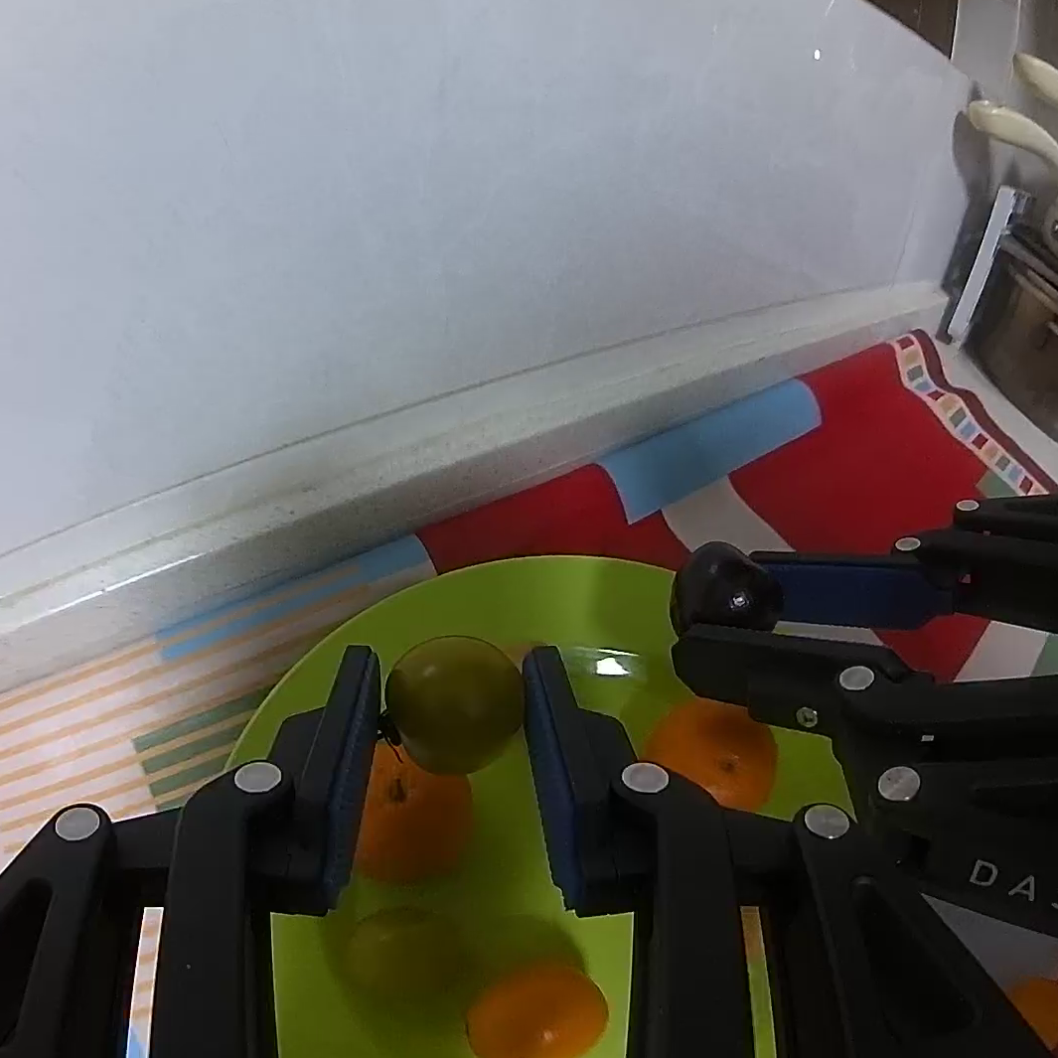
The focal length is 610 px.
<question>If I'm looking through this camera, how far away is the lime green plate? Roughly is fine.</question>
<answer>I'd say 21 cm.</answer>
